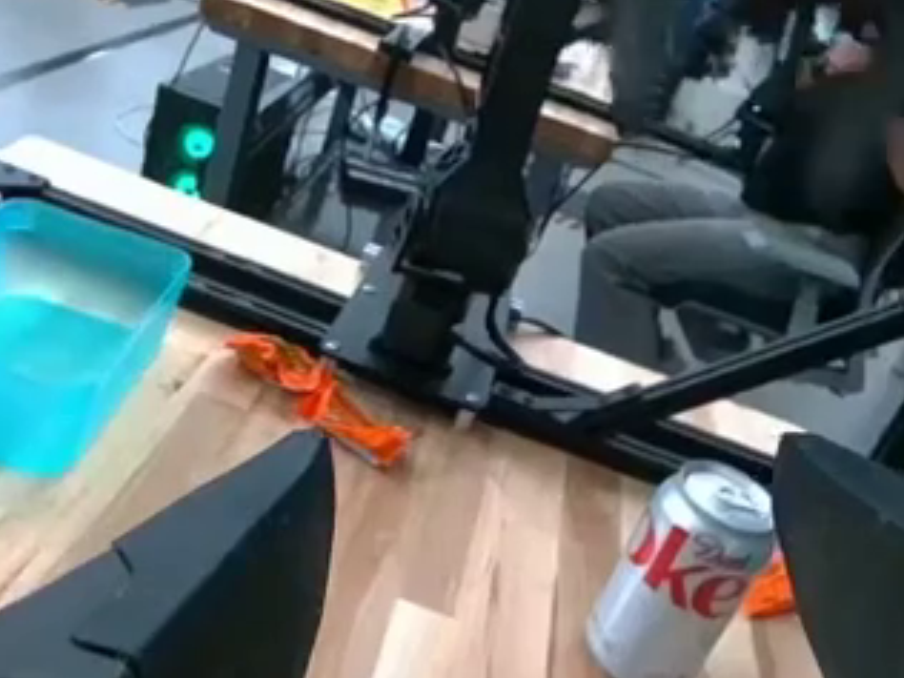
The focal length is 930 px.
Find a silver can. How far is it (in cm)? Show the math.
Pixel: (699, 544)
Edges: (626, 546), (736, 613)
Size in the image = √((736 - 626)² + (613 - 546)²) = 129 px
Physical size ≈ 6.5 cm
Distance = focal length · physical size / size in the image = 930 · 6.5 / 129 = 46.9 cm
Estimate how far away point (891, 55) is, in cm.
22.9
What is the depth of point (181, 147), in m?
2.204
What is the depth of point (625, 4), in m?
0.237
